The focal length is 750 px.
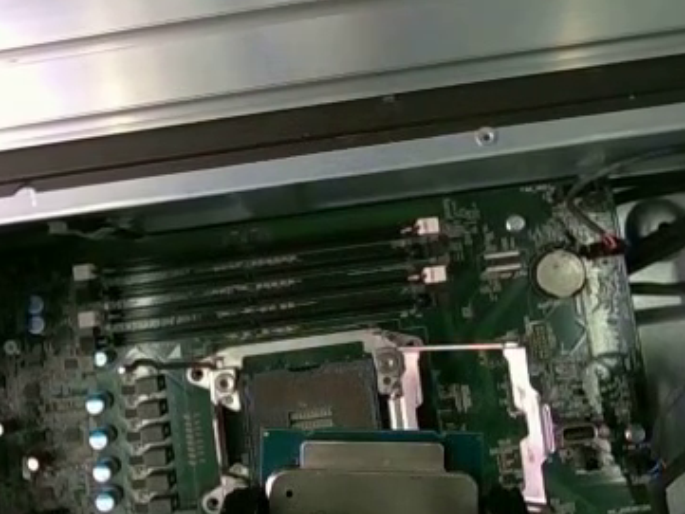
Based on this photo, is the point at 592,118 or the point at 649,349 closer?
the point at 592,118

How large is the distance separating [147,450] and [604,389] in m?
0.197

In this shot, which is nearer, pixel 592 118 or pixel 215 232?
pixel 592 118

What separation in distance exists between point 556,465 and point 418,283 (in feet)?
0.316

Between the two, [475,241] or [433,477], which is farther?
[475,241]

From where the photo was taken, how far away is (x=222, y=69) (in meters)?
0.358

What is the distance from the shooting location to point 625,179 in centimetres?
34.9

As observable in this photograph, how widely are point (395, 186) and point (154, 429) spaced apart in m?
0.145

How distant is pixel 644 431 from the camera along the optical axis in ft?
1.075

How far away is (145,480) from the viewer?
1.063 feet

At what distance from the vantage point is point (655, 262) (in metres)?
0.346

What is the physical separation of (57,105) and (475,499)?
0.291 meters

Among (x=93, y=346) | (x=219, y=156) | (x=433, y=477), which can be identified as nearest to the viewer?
(x=433, y=477)

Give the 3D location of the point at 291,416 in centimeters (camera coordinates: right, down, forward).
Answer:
(-2.2, 6.8, 32.3)

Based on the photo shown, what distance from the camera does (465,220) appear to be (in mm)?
333

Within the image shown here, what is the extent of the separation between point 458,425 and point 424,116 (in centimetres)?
18.2

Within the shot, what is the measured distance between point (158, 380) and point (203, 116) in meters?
0.126

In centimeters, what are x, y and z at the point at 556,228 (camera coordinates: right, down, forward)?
(9.2, -1.3, 33.4)

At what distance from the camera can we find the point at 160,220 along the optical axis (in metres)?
0.325

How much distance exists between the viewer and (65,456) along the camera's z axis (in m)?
0.326

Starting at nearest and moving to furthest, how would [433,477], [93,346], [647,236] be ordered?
[433,477] < [93,346] < [647,236]

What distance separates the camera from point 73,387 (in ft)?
1.074

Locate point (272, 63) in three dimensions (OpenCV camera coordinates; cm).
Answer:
(-3.4, -9.4, 35.8)
